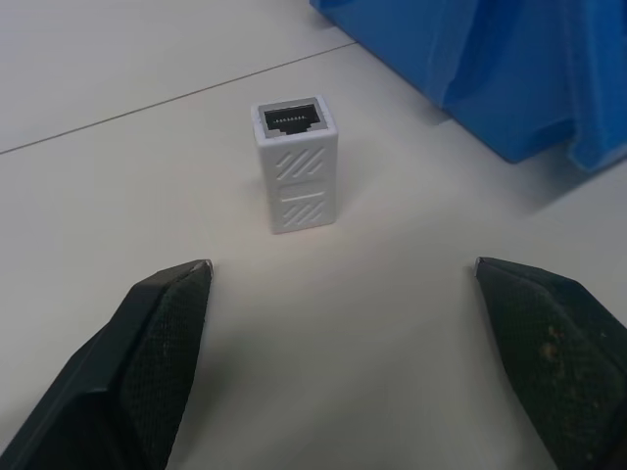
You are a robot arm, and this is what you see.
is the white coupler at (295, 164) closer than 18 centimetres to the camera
yep
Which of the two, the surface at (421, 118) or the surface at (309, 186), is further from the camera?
the surface at (421, 118)
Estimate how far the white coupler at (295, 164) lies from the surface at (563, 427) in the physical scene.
7.6 centimetres
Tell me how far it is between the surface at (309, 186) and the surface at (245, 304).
3.5 centimetres
